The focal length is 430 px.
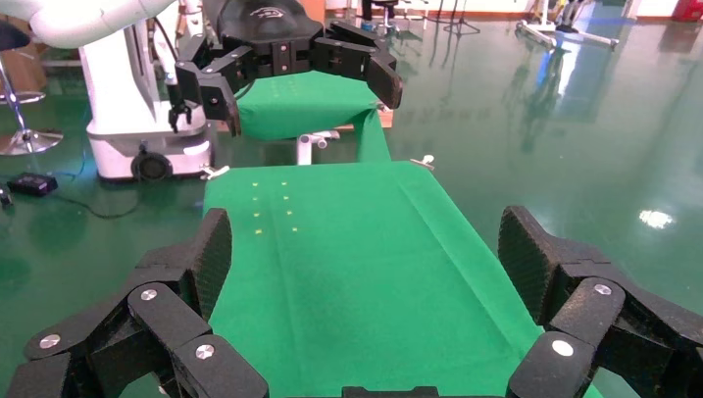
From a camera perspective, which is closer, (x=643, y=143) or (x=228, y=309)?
(x=228, y=309)

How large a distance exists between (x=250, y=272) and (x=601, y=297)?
75.9 centimetres

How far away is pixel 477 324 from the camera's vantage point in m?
0.721

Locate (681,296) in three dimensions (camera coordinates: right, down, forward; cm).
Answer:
(124.6, 36.8, 164.0)

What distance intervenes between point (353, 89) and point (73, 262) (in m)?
1.279

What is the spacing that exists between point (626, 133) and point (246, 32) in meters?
3.106

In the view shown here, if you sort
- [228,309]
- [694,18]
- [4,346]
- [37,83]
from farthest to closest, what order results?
[694,18] → [37,83] → [4,346] → [228,309]

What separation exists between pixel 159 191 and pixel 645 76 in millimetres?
3964

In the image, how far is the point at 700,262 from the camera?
180.1 centimetres

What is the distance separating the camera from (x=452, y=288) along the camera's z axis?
2.589ft

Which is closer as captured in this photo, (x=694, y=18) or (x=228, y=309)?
(x=228, y=309)

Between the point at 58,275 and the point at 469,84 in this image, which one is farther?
the point at 469,84

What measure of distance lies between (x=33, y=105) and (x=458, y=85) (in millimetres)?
3149

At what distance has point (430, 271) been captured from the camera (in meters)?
0.828

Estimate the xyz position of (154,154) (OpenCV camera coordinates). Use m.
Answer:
(-0.976, -0.221, 2.078)

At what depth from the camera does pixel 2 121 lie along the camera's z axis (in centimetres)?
266.3

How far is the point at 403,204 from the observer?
1.012 metres

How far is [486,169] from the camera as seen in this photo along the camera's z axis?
7.936 feet

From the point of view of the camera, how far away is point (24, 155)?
2.290m

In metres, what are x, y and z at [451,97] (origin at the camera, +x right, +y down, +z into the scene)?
(0.755, -0.771, 3.260)

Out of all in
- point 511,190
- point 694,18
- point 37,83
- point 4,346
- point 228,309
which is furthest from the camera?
point 694,18

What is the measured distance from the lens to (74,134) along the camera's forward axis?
2.521m

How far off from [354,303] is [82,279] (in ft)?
4.188
